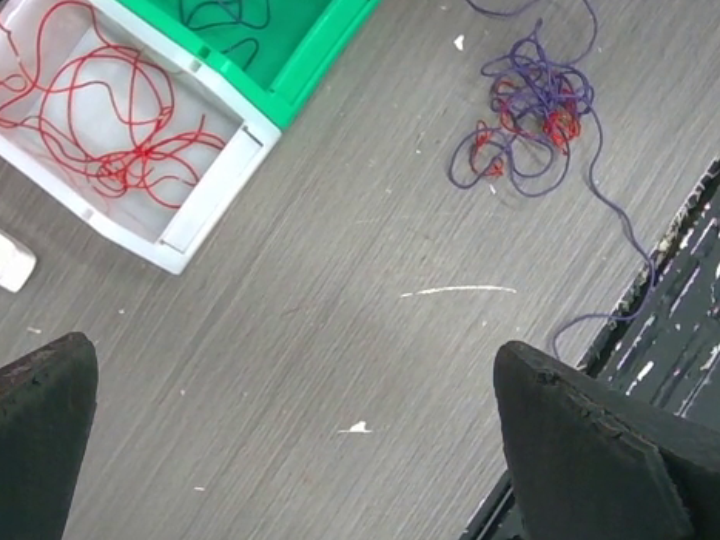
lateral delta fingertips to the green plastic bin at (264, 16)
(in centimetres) Left 2.5 cm
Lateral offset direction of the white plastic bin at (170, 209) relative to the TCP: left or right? Left
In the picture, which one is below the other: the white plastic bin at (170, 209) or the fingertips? The fingertips
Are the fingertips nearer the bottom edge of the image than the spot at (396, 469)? No
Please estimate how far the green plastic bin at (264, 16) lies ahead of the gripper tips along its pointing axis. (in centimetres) ~36.4 cm
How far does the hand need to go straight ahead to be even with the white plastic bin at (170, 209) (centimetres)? ~25.7 cm
